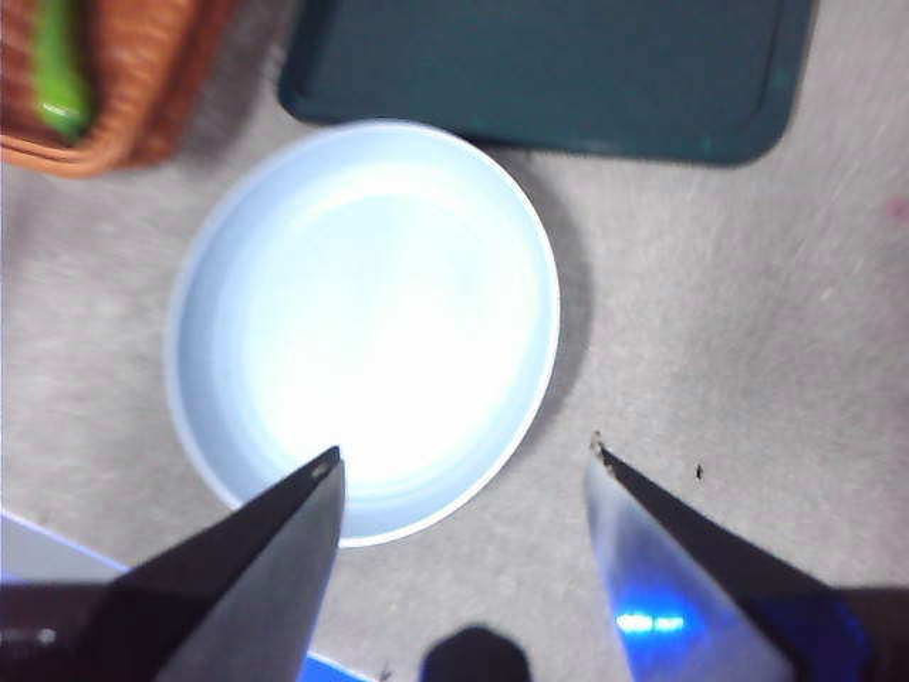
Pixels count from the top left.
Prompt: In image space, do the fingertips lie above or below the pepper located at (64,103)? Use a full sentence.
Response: The fingertips appear below the pepper located at (64,103) in the photo.

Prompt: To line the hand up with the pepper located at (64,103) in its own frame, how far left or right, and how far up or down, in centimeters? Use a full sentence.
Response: Aligning the claw with the pepper located at (64,103) in the end effector's frame takes 22.4 cm left and 6.5 cm up.

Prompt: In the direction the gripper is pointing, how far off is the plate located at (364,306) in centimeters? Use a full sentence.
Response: The approach-axis offset between the TCP and the plate located at (364,306) is 20.5 cm.

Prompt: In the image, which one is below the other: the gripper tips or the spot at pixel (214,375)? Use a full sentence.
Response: In the image, the gripper tips are below the spot at pixel (214,375).

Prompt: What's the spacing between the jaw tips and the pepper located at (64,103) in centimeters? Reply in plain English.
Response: Straight-line range from the fingertips to the pepper located at (64,103): 36.2 cm.

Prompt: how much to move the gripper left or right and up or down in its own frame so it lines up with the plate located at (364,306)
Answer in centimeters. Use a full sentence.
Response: The in-plane displacement from the gripper axis to the plate located at (364,306) amounts to 5.2 cm left and 3.0 cm down.

